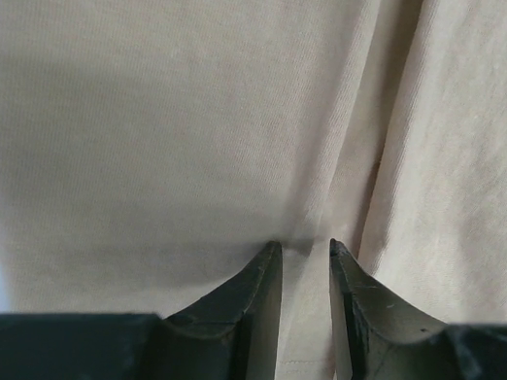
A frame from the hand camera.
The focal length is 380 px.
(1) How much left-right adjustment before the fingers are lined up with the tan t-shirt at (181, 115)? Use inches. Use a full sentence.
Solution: The lateral shift required before the jaws line up with the tan t-shirt at (181, 115) is 1.5 inches to the left.
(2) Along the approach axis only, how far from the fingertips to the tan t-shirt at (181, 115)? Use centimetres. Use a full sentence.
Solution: In the pointing direction, the distance still to close between the jaws and the tan t-shirt at (181, 115) is 1.3 centimetres.
